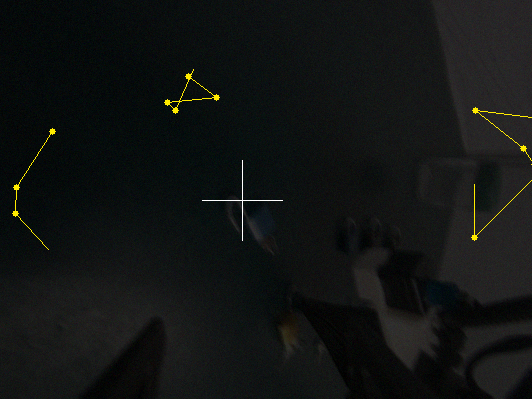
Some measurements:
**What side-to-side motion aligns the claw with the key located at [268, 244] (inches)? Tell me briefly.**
Should be 0.6 inches to the right.

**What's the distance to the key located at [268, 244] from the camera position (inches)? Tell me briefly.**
Close to 9.1 inches.

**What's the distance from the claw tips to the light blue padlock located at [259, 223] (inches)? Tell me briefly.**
About 4.7 inches straight-line.

